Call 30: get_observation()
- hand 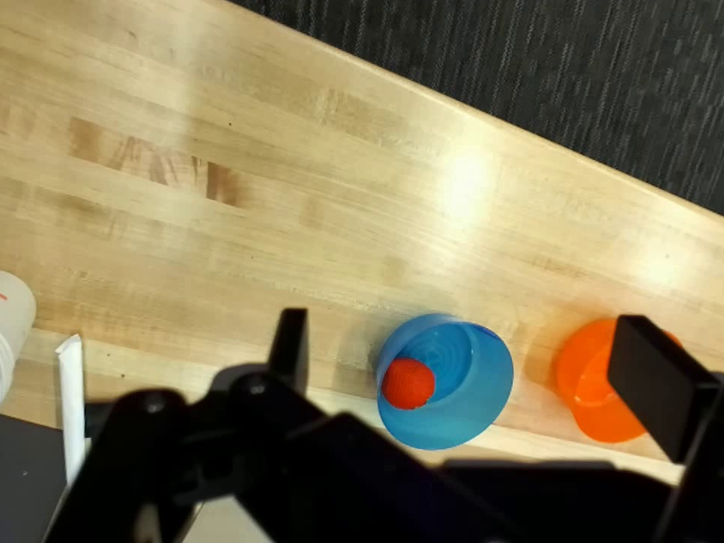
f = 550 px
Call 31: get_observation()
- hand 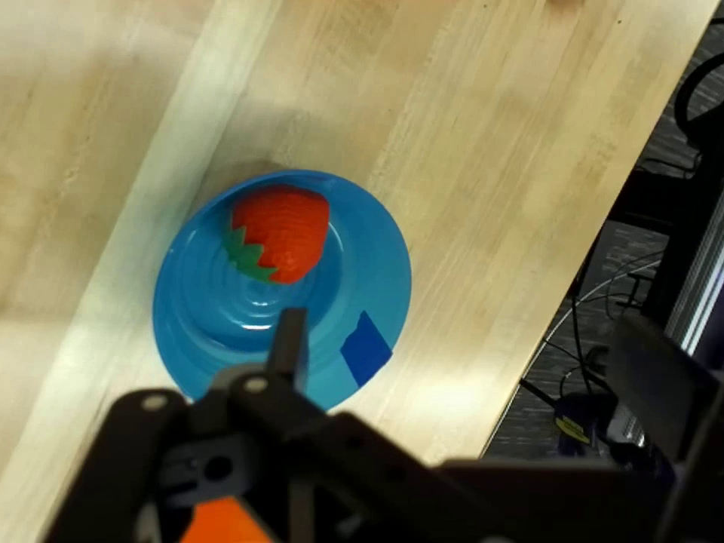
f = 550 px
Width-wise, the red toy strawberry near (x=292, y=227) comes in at 4.2 centimeters.
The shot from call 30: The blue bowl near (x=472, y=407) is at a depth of 49.4 centimeters.
